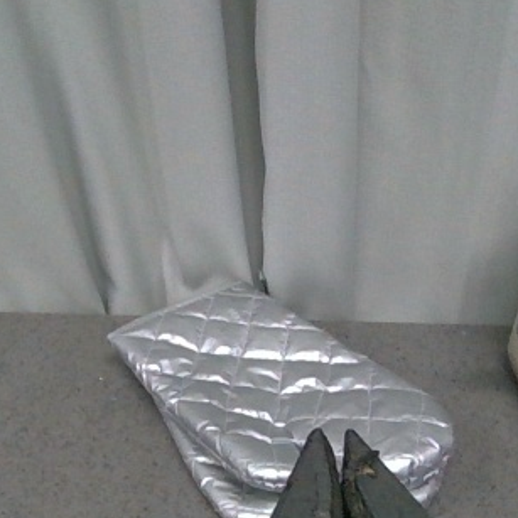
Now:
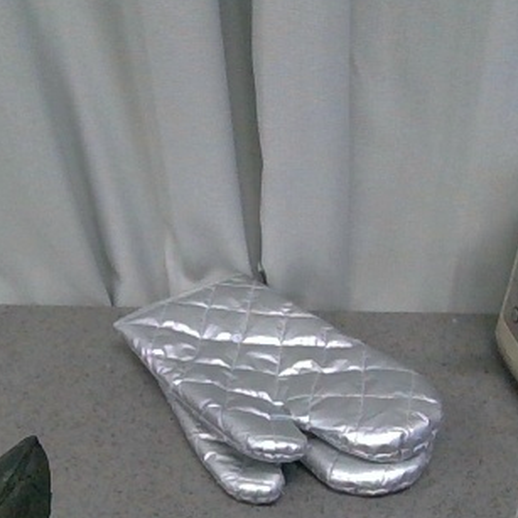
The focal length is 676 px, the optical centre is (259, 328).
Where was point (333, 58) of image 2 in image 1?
[341, 58]
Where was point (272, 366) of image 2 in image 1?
[273, 384]
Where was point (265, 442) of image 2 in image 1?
[266, 471]
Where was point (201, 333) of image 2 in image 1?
[199, 346]
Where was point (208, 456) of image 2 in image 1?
[205, 481]
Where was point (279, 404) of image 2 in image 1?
[280, 425]
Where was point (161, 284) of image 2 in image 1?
[157, 292]
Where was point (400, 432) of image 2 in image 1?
[410, 460]
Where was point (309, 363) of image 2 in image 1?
[313, 381]
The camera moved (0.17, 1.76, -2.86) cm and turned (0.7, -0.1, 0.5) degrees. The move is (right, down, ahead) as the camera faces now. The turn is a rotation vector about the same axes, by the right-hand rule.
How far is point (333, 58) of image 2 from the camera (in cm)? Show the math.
In image 1: (341, 58)
Lens distortion: small
Corrected for the turn = (341, 58) rotated by (-0.7, 0.1, -0.5) degrees = (339, 67)
Shift in y = 67 - 58 = 9 px, too small to triangulate
Depth by eye ≈ 53.4 cm
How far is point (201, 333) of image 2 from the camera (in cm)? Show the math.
In image 1: (199, 346)
Lens distortion: small
Corrected for the turn = (199, 346) rotated by (-0.7, 0.1, -0.5) degrees = (200, 355)
Shift in y = 355 - 333 = 22 px
Pixels from centre = 355 - 328 = 27 px
Depth = (focal length · move down - pixels from centre · move ahead) / shift = (676 · 1.76 - 27 · (-2.86)) / 22 = (1189.76 - (-77.22)) / 22 = 1266.98 / 22 = 57.6 cm
